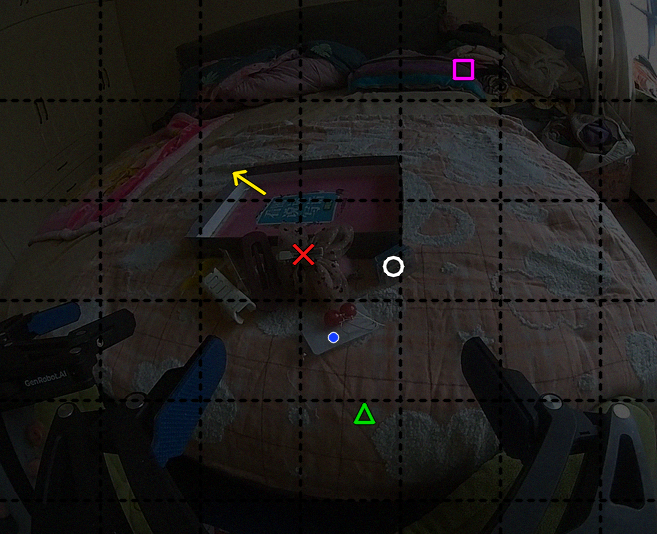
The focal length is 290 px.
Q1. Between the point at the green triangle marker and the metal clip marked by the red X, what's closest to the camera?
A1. point at the green triangle marker

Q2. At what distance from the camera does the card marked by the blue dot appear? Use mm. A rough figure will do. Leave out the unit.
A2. 270

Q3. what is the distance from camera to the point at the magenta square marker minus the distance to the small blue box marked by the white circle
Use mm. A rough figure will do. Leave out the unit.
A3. 705

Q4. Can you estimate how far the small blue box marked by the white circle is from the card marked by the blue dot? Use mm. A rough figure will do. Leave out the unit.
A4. 99

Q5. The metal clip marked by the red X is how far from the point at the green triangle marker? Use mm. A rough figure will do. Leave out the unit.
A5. 166

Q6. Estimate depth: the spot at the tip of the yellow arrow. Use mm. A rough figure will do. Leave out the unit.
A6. 626

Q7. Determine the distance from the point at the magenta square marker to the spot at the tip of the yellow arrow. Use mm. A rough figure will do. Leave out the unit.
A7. 1157

